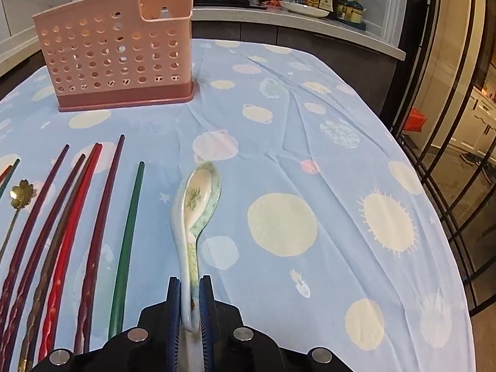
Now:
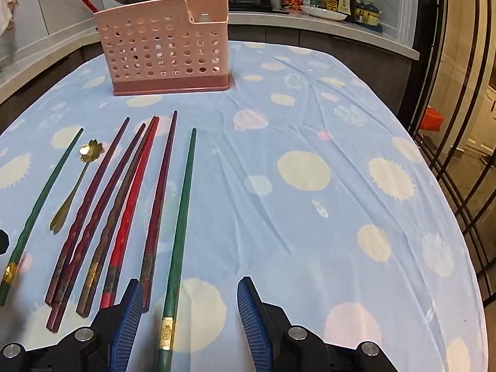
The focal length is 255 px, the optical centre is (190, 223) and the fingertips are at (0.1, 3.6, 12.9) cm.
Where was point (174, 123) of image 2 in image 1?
[119, 153]
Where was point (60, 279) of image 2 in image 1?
out of view
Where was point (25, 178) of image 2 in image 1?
out of view
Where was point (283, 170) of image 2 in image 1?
[255, 225]
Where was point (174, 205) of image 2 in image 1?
[109, 283]
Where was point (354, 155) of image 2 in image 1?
[345, 192]
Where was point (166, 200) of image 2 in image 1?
[100, 276]
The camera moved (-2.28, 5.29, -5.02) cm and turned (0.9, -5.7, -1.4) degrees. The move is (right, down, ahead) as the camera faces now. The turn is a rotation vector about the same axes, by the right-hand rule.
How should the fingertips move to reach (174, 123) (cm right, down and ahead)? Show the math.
In image 1: (119, 153)
Lens distortion: too large to triangulate
Depth ~ 27.4 cm
Right of the camera ~ -1.8 cm
Down from the camera ~ -11.3 cm
Offset = (right, down, depth) - fingertips = (-1.8, -11.3, 27.4) - (0.1, 3.6, 12.9) = (-1.9, -14.9, 14.5) cm
If I closed now, would that point be between the fingertips? no
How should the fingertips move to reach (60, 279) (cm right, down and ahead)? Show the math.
In image 1: out of view, so can't triangulate
Depth ~ 16.7 cm
Right of the camera ~ -9.6 cm
Down from the camera ~ 4.1 cm
Offset = (right, down, depth) - fingertips = (-9.6, 4.1, 16.7) - (0.1, 3.6, 12.9) = (-9.7, 0.5, 3.8) cm
If I closed now, would that point be between the fingertips? no
